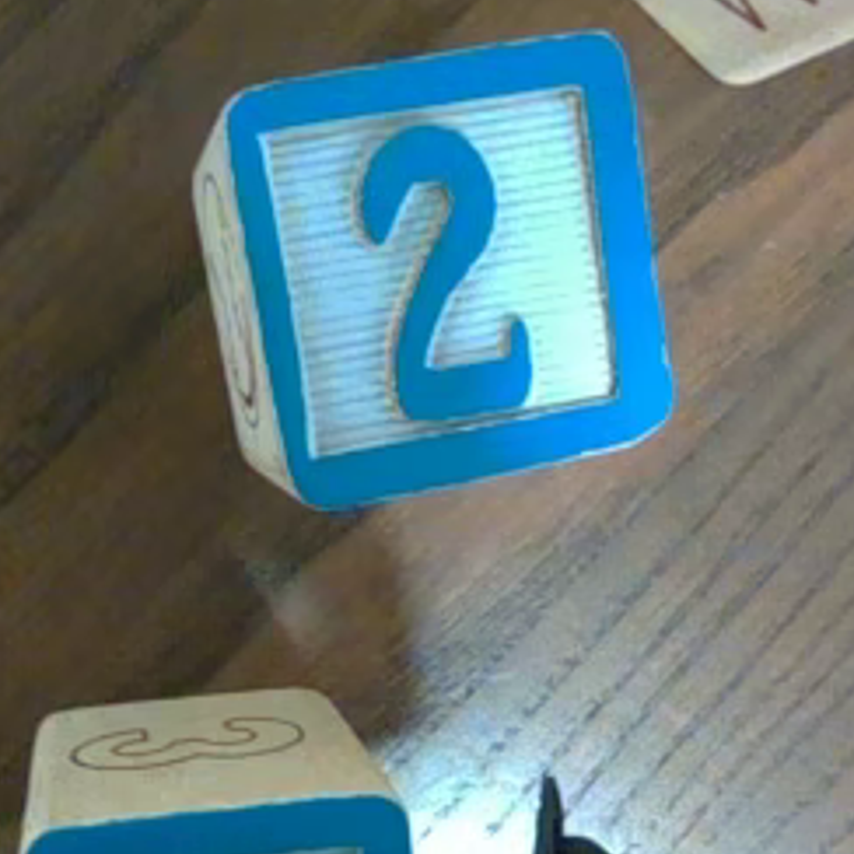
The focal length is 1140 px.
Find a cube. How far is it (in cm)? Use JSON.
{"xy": [425, 229], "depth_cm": 8.0}
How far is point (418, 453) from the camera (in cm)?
8.1
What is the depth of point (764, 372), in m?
0.117
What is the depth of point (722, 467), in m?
0.118
